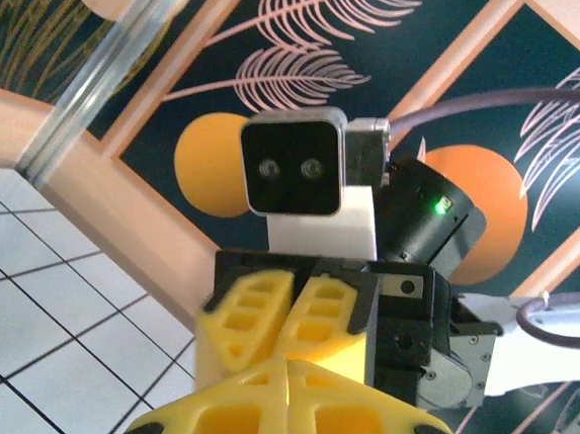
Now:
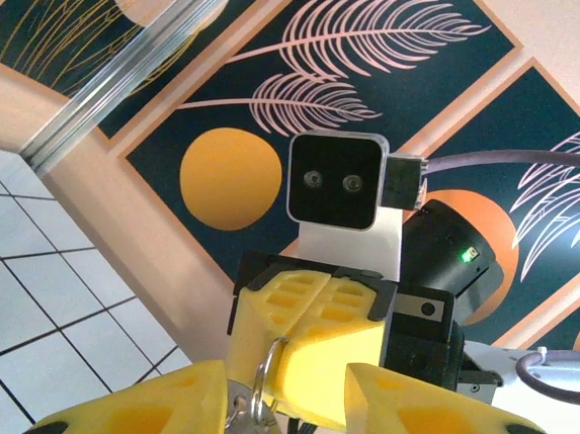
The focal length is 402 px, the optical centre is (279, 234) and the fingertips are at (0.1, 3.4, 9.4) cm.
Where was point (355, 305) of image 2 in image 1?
[334, 313]
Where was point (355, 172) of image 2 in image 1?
[313, 156]
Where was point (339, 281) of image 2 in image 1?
[318, 281]
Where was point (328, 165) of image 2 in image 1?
[283, 152]
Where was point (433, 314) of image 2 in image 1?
[413, 291]
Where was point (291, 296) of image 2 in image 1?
[250, 314]
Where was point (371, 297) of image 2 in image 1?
[352, 299]
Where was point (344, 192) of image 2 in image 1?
[304, 179]
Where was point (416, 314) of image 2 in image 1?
[396, 293]
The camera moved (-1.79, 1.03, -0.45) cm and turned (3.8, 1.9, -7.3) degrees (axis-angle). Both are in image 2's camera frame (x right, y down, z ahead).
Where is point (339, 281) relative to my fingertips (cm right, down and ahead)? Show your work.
Match in image 1: (318, 281)
Lens distortion: small
Corrected for the turn = (318, 281) rotated by (-3.8, -1.9, 7.3) degrees = (297, 312)
Shift in x = 297 - 339 = -42 px
Pixels from centre = 297 - 279 = 18 px
Depth = (focal length · move right - pixels from centre · move ahead) / shift = (402 · (-1.79) - 18 · (-0.45)) / (-42) = (-719.58 - (-8.1)) / (-42) = -711.48 / (-42) = 16.9 cm
Right of the camera = (x - centre x) · depth / focal length = (339 - 279) · 16.9 / 402 = 2.5 cm
Down from the camera = (y - centre y) · depth / focal length = (281 - 234) · 16.9 / 402 = 2.0 cm
From the fingertips = (right, down, depth) - fingertips = (2.5, 2.0, 16.9) - (0.1, 3.4, 9.4) = (2.4, -1.4, 7.5) cm
Would closing now pinch that exact spot? no
